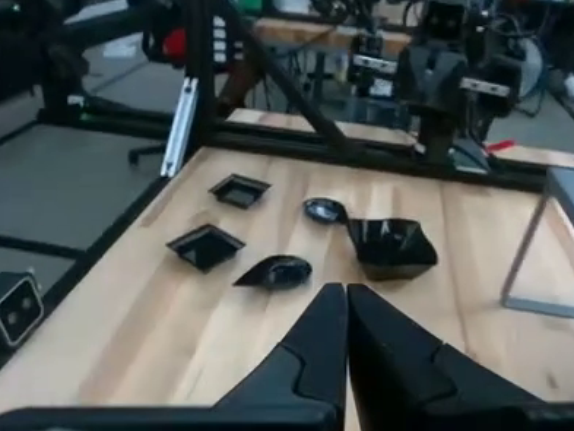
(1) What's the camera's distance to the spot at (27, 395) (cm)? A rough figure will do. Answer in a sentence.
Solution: The spot at (27, 395) is at a depth of 36 centimeters.
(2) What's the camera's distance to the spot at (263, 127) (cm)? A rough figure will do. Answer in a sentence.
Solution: The spot at (263, 127) is at a depth of 79 centimeters.
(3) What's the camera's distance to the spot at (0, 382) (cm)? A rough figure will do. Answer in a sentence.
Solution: The spot at (0, 382) is at a depth of 37 centimeters.
